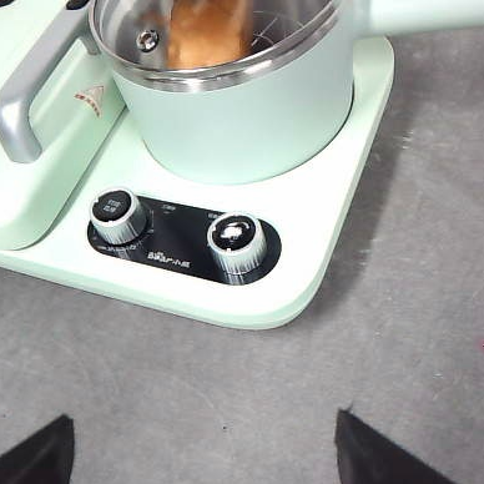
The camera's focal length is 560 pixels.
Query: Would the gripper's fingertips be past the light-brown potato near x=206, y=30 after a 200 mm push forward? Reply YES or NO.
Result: NO
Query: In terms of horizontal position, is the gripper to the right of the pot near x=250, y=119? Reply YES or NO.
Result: NO
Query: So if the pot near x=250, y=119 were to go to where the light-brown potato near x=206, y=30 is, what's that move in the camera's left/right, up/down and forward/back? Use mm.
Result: left 25, up 55, forward 7
